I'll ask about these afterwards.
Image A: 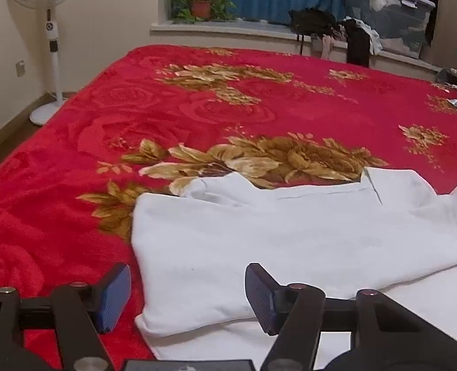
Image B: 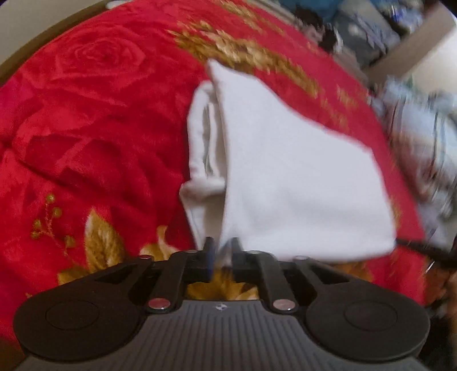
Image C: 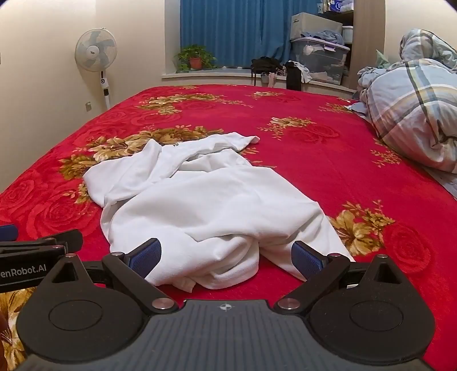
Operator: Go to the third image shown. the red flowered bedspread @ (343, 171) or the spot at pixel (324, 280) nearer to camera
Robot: the spot at pixel (324, 280)
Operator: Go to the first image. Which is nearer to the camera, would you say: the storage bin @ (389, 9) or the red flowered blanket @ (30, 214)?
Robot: the red flowered blanket
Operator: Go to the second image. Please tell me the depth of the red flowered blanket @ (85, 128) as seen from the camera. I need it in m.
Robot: roughly 0.179 metres
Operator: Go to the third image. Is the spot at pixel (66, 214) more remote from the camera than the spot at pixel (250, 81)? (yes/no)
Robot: no
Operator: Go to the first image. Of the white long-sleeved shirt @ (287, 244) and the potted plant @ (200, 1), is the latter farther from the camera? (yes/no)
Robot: yes
